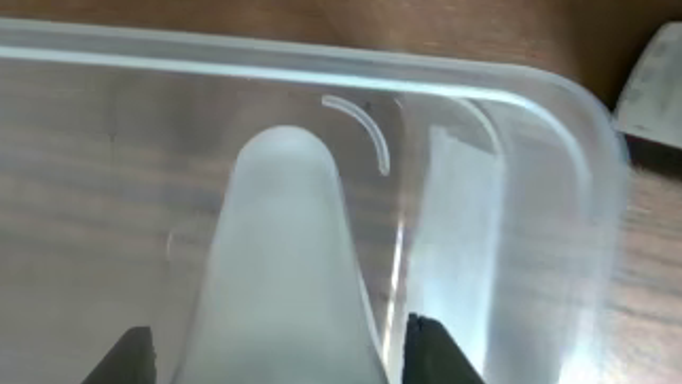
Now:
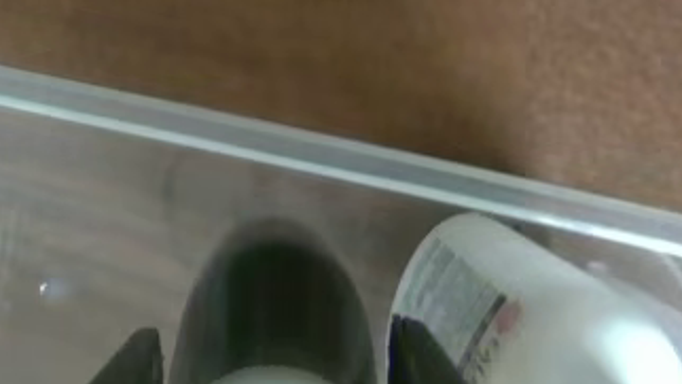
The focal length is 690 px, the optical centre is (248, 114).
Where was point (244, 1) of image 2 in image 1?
out of view
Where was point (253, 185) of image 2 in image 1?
[111, 98]
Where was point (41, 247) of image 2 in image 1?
out of view
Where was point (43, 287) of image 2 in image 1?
out of view
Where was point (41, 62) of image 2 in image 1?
out of view
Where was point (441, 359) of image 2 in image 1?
on the gripper
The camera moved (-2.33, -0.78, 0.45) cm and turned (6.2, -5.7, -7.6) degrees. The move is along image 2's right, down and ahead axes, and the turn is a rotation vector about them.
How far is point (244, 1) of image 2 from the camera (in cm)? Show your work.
In image 1: out of view, so can't triangulate
Estimated depth ≈ 21.2 cm
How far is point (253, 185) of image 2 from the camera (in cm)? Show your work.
In image 1: (111, 98)
Lens distortion: small
Corrected for the turn = (111, 98) rotated by (-6.2, 5.7, 7.6) degrees = (179, 159)
Parallax in x = 179 - 253 = -74 px
Pixels from centre = 179 - 248 = -69 px
Depth = (focal length × move right - pixels from centre × move ahead) / parallax = (690 × (-2.33) - (-69) × 0.45) / (-74) = (-1607.7 - (-31.05)) / (-74) = -1576.65 / (-74) = 21.3 cm
